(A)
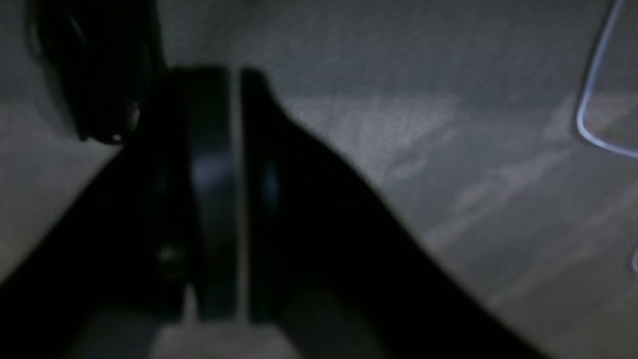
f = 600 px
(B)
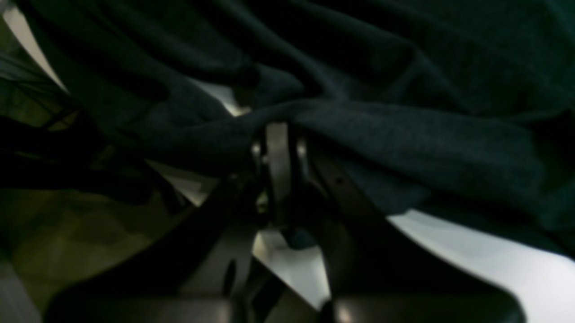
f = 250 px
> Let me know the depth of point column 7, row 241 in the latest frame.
1.151 m
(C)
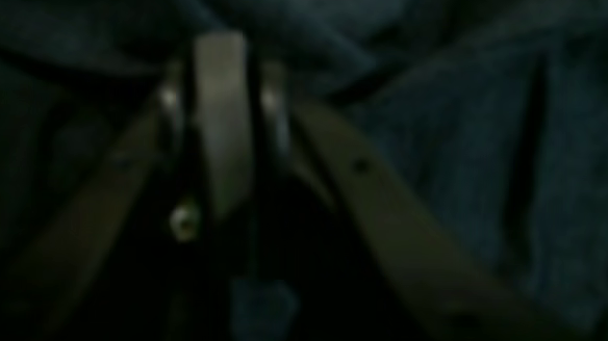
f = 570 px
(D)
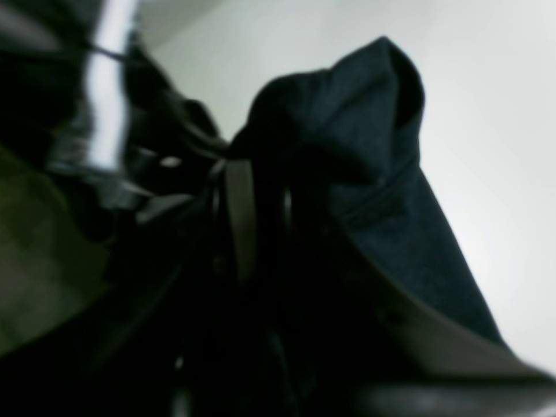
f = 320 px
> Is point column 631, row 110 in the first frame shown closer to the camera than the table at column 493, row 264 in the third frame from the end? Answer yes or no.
No
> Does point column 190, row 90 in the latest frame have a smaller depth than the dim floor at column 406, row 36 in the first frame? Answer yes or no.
Yes
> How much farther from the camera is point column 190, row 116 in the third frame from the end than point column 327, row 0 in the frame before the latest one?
0.021 m
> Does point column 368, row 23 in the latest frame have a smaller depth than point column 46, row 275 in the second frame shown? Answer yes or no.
Yes
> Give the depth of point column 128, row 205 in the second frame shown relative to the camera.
1.087 m
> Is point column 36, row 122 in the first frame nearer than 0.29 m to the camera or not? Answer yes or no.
No
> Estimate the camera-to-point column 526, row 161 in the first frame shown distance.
0.837 m
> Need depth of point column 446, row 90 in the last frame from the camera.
0.275 m
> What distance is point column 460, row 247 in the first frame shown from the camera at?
0.930 m
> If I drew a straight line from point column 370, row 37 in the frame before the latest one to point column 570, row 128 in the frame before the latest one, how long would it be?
0.050 m
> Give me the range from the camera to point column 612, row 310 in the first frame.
1.100 m
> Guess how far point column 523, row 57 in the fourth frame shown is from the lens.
0.293 m
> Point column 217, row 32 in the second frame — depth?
0.157 m
